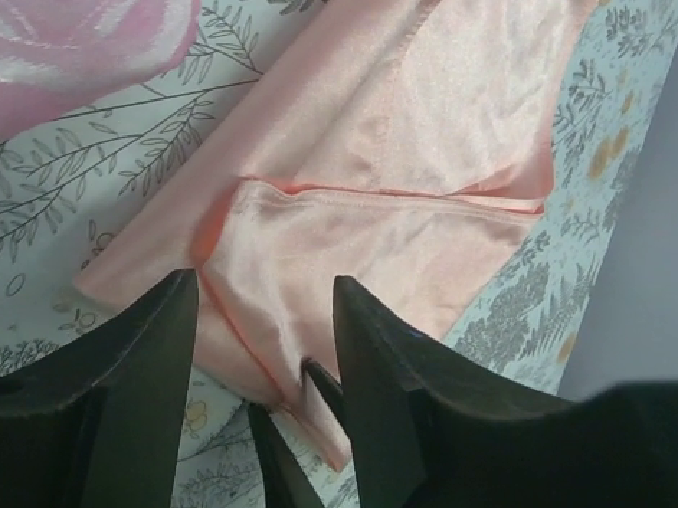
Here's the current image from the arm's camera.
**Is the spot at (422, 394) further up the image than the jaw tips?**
no

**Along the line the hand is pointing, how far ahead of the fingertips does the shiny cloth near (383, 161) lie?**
4.2 in

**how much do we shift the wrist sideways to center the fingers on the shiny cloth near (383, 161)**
2.1 in to the right

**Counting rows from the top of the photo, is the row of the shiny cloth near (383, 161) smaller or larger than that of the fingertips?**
smaller

